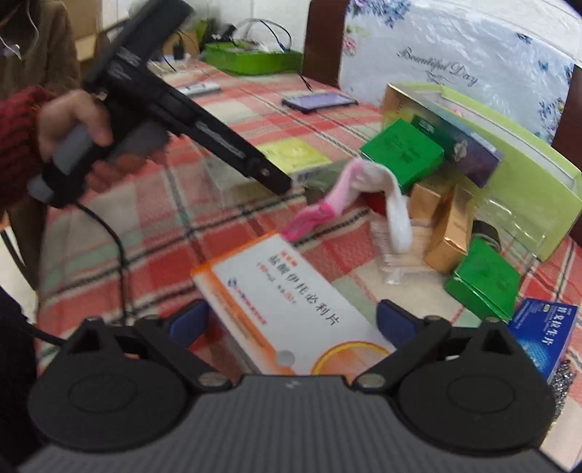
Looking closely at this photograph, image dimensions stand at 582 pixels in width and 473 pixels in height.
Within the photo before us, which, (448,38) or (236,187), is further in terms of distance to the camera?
(448,38)

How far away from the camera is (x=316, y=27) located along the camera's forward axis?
547 millimetres

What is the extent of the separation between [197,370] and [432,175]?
0.849ft

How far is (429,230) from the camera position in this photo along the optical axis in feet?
0.665

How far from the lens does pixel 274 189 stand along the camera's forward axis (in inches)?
8.23

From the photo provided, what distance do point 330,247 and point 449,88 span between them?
37.0 cm

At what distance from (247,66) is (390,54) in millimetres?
365

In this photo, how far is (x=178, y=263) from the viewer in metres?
0.180

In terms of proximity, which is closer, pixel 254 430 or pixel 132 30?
pixel 254 430

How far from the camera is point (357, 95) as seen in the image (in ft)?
1.778

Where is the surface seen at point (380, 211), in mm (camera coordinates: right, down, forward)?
(79, -22, 231)

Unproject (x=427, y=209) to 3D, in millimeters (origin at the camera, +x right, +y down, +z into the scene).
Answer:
(114, -22, 205)

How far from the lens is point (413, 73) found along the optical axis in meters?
0.402

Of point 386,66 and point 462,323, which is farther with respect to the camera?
point 386,66

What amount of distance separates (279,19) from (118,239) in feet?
2.758

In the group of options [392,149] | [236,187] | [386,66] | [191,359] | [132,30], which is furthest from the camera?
[386,66]

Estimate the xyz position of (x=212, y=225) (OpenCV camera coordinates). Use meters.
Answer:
(-0.063, -0.009, 0.210)

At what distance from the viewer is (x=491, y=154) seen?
7.32 inches

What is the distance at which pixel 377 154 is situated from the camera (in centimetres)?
23.1

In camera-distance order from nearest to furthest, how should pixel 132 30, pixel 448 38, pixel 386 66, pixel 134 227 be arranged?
pixel 132 30, pixel 134 227, pixel 448 38, pixel 386 66

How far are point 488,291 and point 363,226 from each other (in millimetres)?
116

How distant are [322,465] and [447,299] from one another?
0.587ft

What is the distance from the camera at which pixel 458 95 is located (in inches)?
13.15
